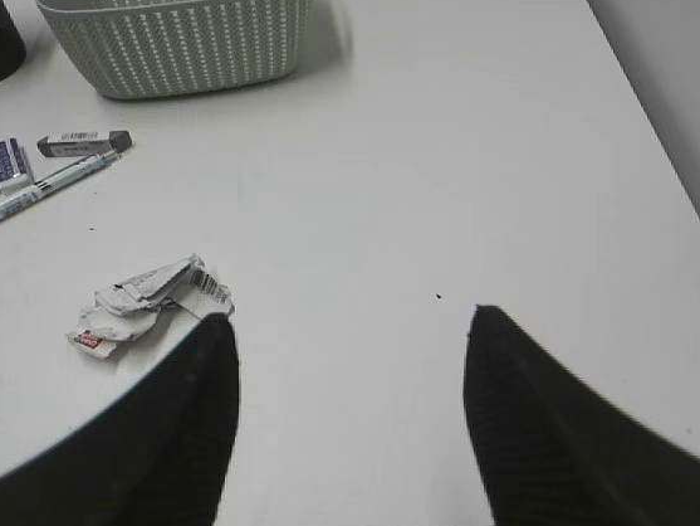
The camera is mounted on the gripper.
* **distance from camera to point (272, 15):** 0.447 m.
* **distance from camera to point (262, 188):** 0.440 m.
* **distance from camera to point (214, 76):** 0.483 m.
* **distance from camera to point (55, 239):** 0.418 m.
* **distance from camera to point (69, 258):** 0.409 m.
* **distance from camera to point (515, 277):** 0.393 m.
